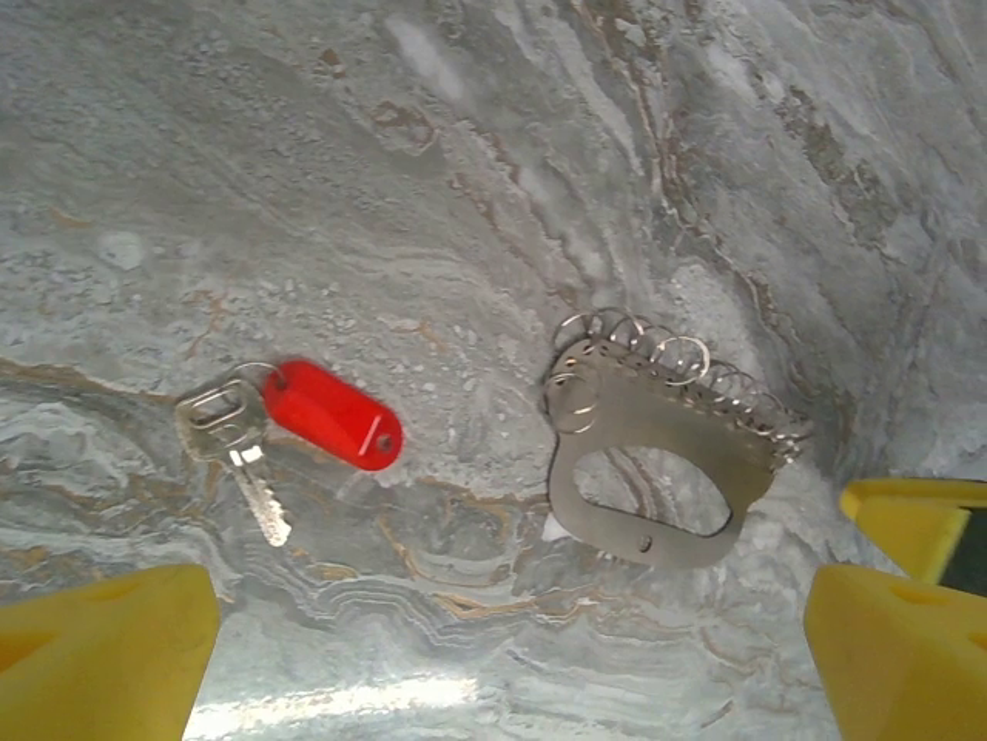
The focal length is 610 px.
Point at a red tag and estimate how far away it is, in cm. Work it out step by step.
Location: (306, 400)
Endpoints: (269, 378), (398, 453)
Size in the image = sqrt((398 - 269)^2 + (453 - 378)^2) = 149 px
True size: about 4.8 cm
Distance = focal length * true size / size in the image = 610 * 4.8 / 149 = 19.7 cm
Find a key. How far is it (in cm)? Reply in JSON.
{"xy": [221, 420], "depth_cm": 17.8}
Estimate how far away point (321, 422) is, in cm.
18.8
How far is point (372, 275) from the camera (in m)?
0.199
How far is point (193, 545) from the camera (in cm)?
17.6
